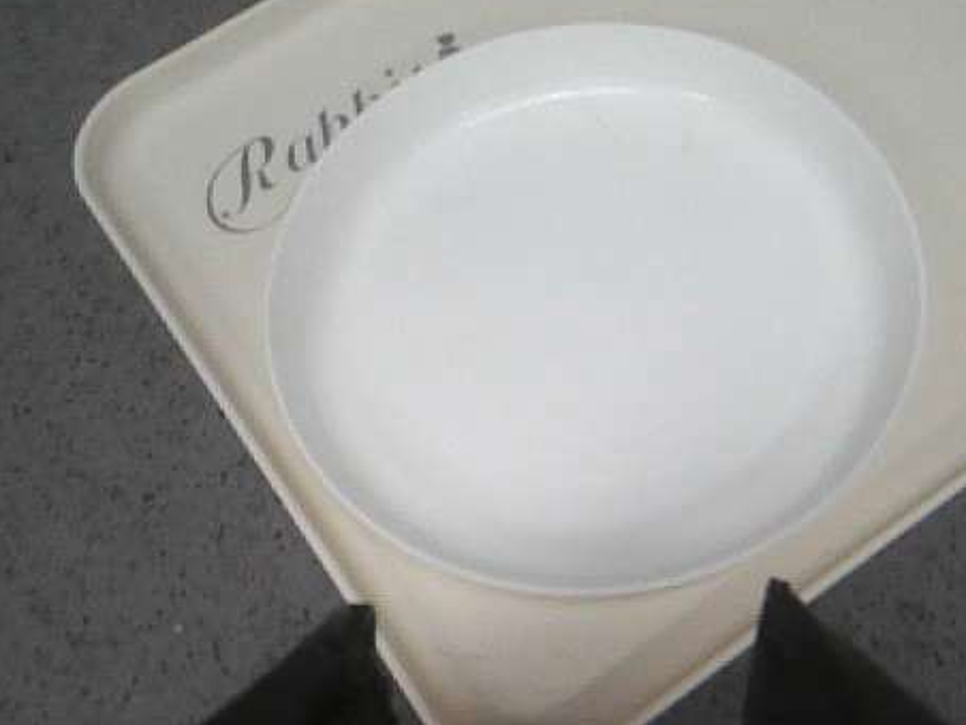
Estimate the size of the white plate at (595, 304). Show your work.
True size ~ 18.4 cm
Edges: (268, 310), (922, 310)
Size in the image = 922 - 268 = 654 px
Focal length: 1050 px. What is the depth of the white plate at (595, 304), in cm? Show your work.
Depth = focal length * true size / size in the image = 1050 * 18.4 / 654 = 29.5 cm
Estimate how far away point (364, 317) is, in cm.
31.6
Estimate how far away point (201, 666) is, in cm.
28.2
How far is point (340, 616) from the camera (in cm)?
11.3
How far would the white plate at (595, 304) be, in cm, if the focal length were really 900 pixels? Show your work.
Depth = focal length * true size / size in the image = 900 * 18.4 / 654 = 25.3 cm
